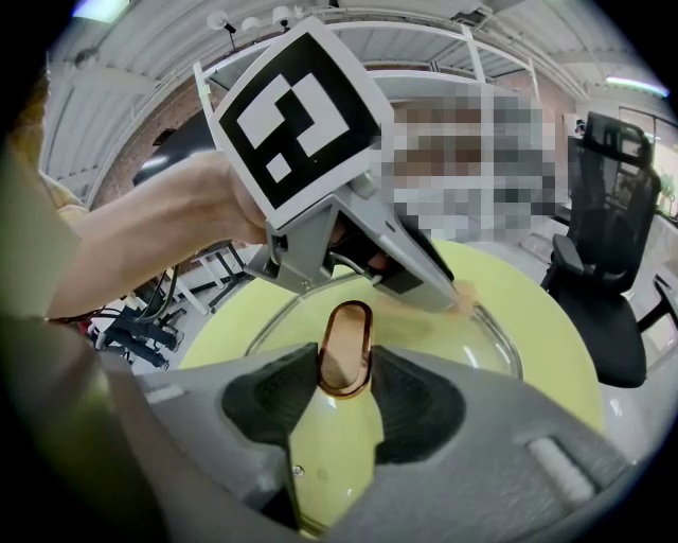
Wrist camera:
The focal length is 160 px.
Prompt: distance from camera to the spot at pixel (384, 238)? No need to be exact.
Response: 4 inches

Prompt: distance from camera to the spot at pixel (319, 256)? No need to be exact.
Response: 4 inches

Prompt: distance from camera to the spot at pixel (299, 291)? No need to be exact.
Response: 6 inches

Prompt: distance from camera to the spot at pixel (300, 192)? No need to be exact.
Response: 3 inches

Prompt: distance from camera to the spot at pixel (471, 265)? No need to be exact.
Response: 9 inches

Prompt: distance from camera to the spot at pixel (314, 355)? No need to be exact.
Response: 3 inches

